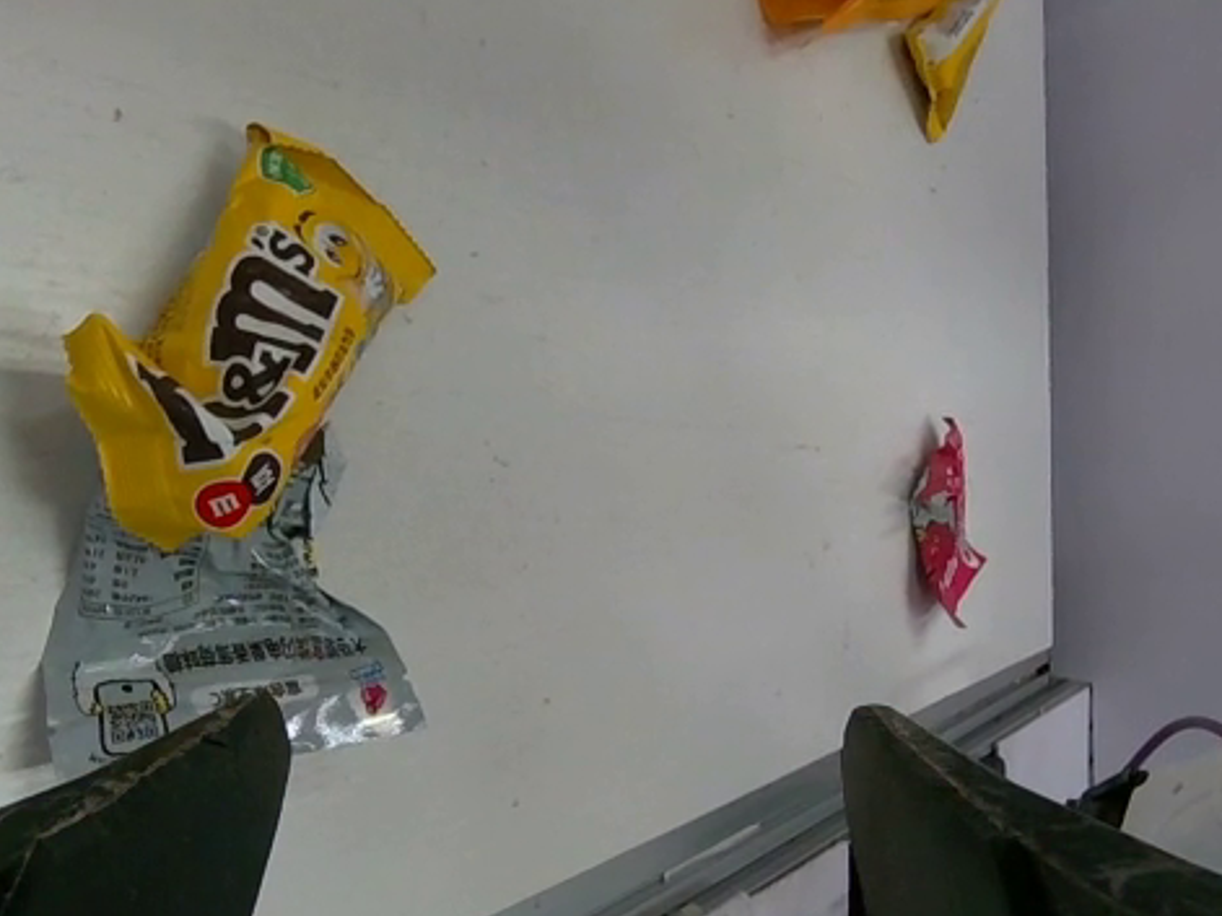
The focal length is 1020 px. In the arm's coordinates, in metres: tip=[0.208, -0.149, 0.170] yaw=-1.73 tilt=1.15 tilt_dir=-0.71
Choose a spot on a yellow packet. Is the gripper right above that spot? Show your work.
Yellow packet: pixel (239, 328)
Spot straight below the gripper: (115, 680)
Offset right in the image ~ 0.015 m
Offset up in the image ~ 0.082 m
Image right, in the arm's axes = (cos(yaw), sin(yaw)) = (cos(-1.73), sin(-1.73)) = (-0.159, -0.987)
Image up, in the arm's axes = (-sin(yaw), cos(yaw)) = (0.987, -0.159)
Move = offset right * image right + offset up * image up = 0.015 * (-0.159, -0.987) + 0.082 * (0.987, -0.159) = (0.079, -0.028) m
Goal = tip + move = (0.208, -0.149) + (0.079, -0.028) = (0.287, -0.177) m
Distance to move = sqrt(0.079**2 + (-0.028)**2) = 0.084 m
Lined up (within 0.02 m)? 0.084 >= 0.02, so no
